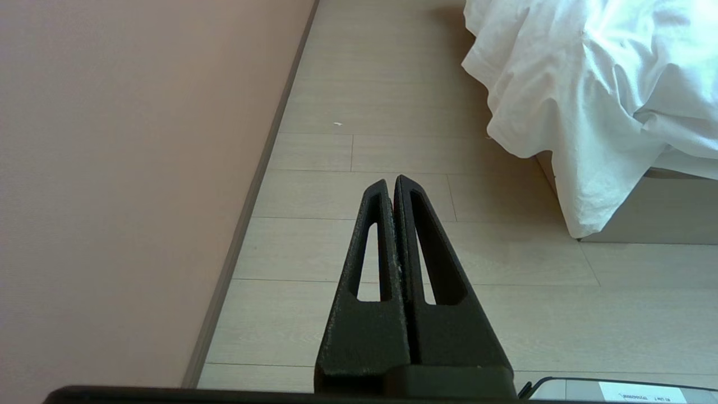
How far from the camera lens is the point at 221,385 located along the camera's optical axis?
69.3 centimetres

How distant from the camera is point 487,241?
945mm

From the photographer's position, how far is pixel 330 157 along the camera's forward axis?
3.870 feet

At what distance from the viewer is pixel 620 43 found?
51.2cm

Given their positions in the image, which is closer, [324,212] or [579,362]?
[579,362]

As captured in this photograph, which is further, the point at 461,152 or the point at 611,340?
the point at 461,152

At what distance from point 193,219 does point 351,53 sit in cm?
135.2

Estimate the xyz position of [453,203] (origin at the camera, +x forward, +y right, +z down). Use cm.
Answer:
(104.2, 26.6, -1.0)

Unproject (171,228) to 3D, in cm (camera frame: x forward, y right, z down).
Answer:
(59.9, -30.8, 3.6)

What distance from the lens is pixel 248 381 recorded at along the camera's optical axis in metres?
0.695

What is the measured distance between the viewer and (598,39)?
514 millimetres

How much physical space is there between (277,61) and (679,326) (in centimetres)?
131.7

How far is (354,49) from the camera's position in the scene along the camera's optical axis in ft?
5.887

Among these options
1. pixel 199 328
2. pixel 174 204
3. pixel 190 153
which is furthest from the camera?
pixel 199 328

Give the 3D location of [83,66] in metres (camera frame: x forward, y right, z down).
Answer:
(0.399, -0.303, -0.154)

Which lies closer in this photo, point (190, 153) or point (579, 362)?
point (190, 153)

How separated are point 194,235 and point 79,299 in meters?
0.286

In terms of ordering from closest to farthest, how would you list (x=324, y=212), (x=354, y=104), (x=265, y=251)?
1. (x=265, y=251)
2. (x=324, y=212)
3. (x=354, y=104)

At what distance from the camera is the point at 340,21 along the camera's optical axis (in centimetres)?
206.7

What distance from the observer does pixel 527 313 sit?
801mm

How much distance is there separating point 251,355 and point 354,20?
75.99 inches

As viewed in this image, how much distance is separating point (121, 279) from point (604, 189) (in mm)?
774

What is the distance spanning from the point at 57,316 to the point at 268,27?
1029mm
